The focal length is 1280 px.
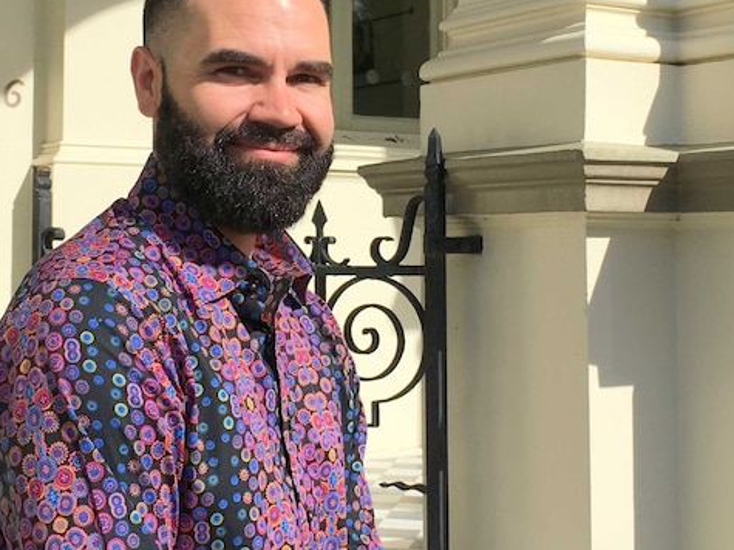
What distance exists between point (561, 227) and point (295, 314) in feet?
4.00

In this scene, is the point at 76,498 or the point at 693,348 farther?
the point at 693,348

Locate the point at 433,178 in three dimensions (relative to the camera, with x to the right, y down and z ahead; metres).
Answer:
(0.15, -0.22, 2.95)

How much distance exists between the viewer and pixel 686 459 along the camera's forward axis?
2851 millimetres

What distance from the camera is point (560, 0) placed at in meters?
2.88

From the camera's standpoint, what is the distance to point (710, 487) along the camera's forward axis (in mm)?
2790

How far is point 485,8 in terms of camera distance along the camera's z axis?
3.13m

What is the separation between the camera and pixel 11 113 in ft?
23.0

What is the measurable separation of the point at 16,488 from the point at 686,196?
6.12 feet

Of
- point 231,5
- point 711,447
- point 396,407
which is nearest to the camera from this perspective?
point 231,5

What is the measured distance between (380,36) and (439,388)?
5.93 m

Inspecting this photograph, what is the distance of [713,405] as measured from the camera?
277 cm

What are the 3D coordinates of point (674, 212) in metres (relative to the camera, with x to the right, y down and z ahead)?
(0.68, -0.14, 2.79)

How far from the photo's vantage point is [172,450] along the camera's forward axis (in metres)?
1.33

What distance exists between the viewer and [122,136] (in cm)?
704

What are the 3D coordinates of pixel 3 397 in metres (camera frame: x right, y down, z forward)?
(-0.36, 0.12, 1.30)

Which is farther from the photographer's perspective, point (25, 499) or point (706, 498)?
point (706, 498)

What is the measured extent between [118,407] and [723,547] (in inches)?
73.4

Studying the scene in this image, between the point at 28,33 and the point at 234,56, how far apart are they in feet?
19.5

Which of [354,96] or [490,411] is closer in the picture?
[490,411]

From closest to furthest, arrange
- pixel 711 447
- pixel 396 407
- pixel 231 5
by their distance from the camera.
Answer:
pixel 231 5 < pixel 711 447 < pixel 396 407

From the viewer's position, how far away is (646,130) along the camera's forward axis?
2.87 meters

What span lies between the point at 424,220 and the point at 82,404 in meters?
1.85
